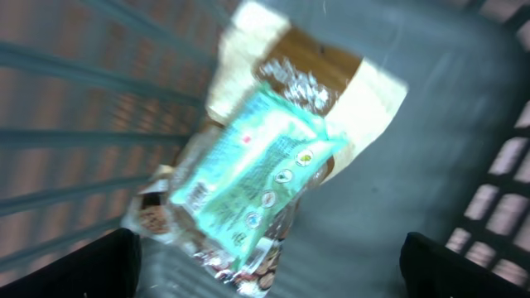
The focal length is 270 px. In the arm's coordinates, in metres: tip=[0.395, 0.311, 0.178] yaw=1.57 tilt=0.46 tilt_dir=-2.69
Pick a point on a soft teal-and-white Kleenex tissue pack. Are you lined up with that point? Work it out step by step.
Soft teal-and-white Kleenex tissue pack: at (275, 145)
Going straight down, the gripper lands at: (293, 192)
Offset right in the image: about -0.013 m
Offset up in the image: about 0.033 m
Image right, in the arm's axes = (cos(yaw), sin(yaw)) = (cos(1.57), sin(1.57)) = (0.001, 1.000)
Image up, in the arm's axes = (-sin(yaw), cos(yaw)) = (-1.000, 0.001)
Move = offset right * image right + offset up * image up = -0.013 * (0.001, 1.000) + 0.033 * (-1.000, 0.001) = (-0.033, -0.013) m
New position = tip + move = (0.395, 0.311) + (-0.033, -0.013) = (0.362, 0.298) m
Length of the move = sqrt((-0.033)^2 + (-0.013)^2) = 0.035 m
Lined up (within 0.02 m)? 0.035 >= 0.02, so no
